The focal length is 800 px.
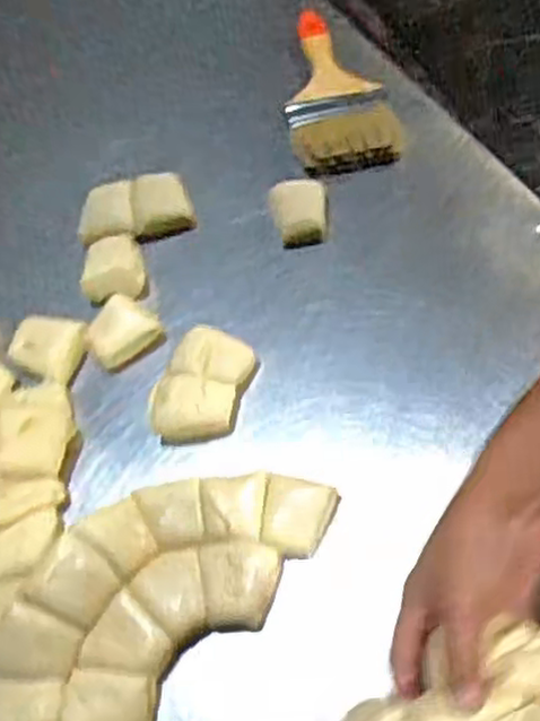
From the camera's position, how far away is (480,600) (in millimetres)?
429

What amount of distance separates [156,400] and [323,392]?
125 millimetres

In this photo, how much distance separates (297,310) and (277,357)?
0.047m

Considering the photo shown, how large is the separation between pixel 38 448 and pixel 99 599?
0.130 m

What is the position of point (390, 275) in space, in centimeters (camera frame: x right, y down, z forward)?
(10.2, -7.1, 67.1)

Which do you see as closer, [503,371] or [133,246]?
[503,371]

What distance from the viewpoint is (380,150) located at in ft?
2.390

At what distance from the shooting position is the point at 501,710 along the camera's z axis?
411 mm

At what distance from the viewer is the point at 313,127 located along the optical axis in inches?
28.93

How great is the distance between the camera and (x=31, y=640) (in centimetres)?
53.7

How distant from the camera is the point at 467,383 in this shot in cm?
61.0

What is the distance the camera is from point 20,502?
602 mm

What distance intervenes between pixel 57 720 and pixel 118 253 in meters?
0.370

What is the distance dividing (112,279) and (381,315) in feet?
0.737

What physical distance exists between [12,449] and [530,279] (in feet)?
1.363

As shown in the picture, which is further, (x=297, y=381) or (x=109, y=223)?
(x=109, y=223)

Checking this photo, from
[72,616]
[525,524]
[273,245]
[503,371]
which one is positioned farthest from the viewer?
[273,245]

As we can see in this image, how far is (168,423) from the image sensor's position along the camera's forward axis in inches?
24.43

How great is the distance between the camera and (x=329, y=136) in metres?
0.732

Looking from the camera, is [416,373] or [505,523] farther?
[416,373]

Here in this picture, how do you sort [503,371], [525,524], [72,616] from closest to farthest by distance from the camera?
[525,524] < [72,616] < [503,371]

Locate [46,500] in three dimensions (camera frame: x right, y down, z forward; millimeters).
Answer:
(-155, 101, 607)

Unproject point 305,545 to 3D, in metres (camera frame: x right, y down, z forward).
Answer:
(0.025, 0.127, 0.548)
